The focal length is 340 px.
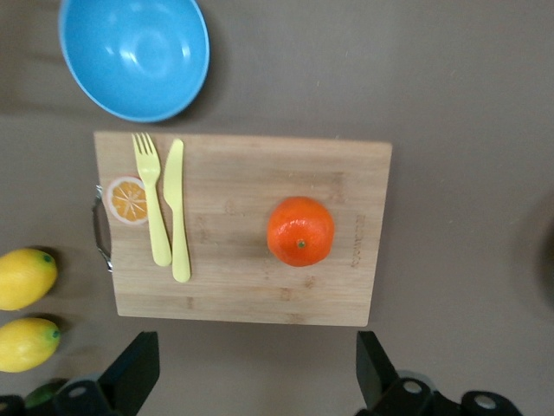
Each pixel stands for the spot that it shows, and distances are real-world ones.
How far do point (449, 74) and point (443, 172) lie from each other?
0.107 meters

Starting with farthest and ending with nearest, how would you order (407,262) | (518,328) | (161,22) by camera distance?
(518,328)
(407,262)
(161,22)

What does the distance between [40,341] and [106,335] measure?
0.248 feet

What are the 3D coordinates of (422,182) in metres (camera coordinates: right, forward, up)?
(0.168, 0.393, 0.035)

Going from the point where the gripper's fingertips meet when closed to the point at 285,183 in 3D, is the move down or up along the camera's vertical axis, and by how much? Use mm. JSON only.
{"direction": "up", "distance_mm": 94}

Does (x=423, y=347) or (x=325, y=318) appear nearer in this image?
(x=325, y=318)

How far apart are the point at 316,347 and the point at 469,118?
0.345m

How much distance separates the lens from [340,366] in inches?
18.52

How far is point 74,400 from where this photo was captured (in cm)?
9.9

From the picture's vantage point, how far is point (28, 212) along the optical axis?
0.408m

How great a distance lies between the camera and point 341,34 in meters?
0.347

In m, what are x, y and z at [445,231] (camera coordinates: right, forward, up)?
(0.204, 0.410, -0.025)

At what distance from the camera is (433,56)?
0.352 meters

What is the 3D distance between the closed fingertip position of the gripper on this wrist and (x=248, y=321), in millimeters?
285

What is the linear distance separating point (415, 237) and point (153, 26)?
0.374 meters

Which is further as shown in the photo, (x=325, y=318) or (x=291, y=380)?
(x=291, y=380)

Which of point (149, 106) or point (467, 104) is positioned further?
point (467, 104)

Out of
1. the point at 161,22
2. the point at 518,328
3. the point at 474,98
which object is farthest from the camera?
the point at 518,328

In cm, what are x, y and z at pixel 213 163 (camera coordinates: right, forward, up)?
(-7.4, 37.2, 5.4)

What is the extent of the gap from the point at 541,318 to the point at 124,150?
1.866 feet

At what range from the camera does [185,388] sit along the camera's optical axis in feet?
1.591

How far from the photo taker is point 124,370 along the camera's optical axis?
117 millimetres

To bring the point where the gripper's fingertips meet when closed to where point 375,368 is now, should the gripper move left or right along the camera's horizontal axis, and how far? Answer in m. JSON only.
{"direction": "right", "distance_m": 0.044}

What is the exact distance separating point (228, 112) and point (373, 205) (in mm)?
195

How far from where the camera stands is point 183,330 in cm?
45.6

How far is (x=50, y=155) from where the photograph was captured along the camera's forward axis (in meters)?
0.387

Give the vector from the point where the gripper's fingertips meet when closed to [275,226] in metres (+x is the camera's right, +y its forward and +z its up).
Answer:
(0.006, 0.180, 0.047)
